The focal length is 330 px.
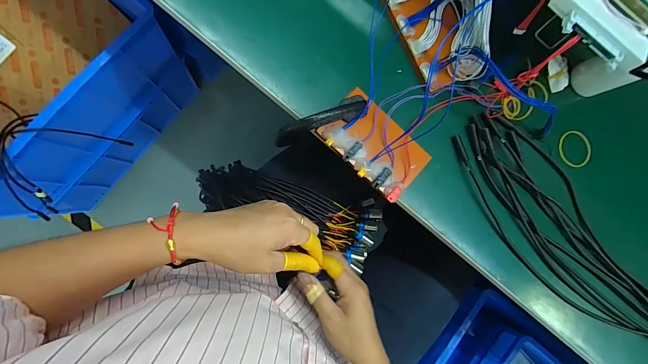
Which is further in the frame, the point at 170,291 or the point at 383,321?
the point at 383,321

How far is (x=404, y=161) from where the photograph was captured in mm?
375

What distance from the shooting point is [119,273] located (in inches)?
12.25

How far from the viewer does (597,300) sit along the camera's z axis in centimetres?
40.7

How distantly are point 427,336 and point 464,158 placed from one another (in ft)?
0.98

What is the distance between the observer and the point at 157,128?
1.02m

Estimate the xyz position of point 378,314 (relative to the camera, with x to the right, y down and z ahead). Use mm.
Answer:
(86, 210, 526)

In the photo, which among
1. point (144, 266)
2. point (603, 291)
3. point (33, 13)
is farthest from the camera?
point (33, 13)

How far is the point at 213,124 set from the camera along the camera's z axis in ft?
3.55

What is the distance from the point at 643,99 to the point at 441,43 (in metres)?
0.53

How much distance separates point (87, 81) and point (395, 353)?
0.71 metres

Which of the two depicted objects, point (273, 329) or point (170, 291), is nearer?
point (273, 329)

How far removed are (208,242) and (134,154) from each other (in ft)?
2.70

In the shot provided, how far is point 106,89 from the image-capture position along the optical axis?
2.233 ft

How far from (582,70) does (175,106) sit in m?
0.98

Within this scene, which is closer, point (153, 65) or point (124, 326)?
point (124, 326)

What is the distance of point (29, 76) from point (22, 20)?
0.373 ft

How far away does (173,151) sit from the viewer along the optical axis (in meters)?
1.07

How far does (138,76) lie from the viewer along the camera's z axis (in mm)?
752

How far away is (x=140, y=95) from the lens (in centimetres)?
80.0

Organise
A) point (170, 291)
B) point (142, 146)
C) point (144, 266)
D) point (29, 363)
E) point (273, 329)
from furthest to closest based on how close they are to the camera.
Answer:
point (142, 146), point (170, 291), point (144, 266), point (273, 329), point (29, 363)

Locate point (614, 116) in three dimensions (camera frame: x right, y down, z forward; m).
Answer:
(0.658, -0.148, 0.751)

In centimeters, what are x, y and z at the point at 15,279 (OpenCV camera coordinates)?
(-25.6, 8.1, 27.6)
